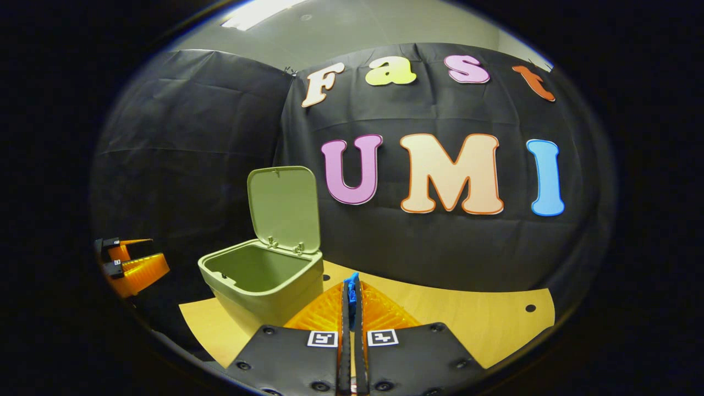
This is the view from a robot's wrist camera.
Q: Tell me which of the spot at [400, 106] and the spot at [498, 243] sits nearer to the lens.
A: The spot at [498, 243]
Q: Tell me how far into the scene the spot at [227, 137] sits, measured from the camera.
A: 633 mm
Q: Report the depth value at the spot at [285, 246].
A: 384 mm
Q: Find the depth of the spot at [328, 230].
A: 778 mm
Q: The spot at [492, 256] and the spot at [220, 106]: which one is nearer to the camera?
A: The spot at [492, 256]
